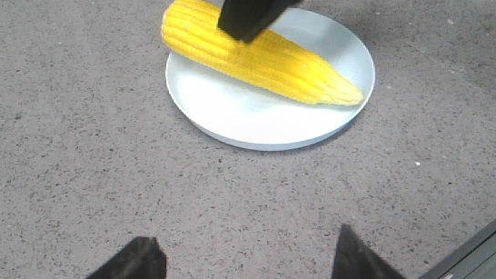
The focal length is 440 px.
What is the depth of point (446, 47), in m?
0.430
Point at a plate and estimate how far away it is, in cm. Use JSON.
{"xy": [231, 114], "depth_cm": 37.8}
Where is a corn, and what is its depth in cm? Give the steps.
Location: (275, 60)
Edges: (163, 15), (359, 101)
Apparent size = sqrt((359 - 163)**2 + (101 - 15)**2) = 214 px
True size ~ 18.0 cm
Distance from the camera = focal length * true size / apparent size = 440 * 18.0 / 214 = 37.0 cm
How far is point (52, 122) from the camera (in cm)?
38.4
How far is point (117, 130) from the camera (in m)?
0.376
